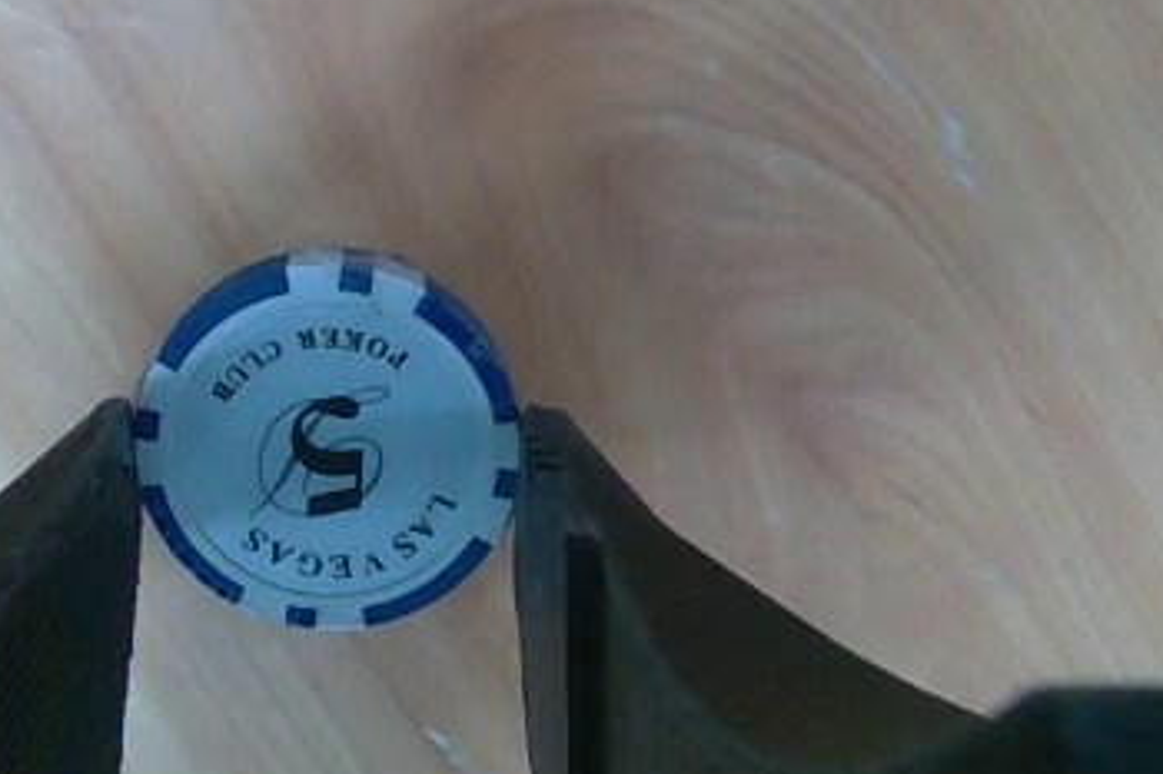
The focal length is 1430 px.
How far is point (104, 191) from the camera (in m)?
0.147
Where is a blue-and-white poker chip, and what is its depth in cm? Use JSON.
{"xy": [330, 433], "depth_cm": 14.5}
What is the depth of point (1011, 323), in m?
0.150
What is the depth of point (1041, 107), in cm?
14.3
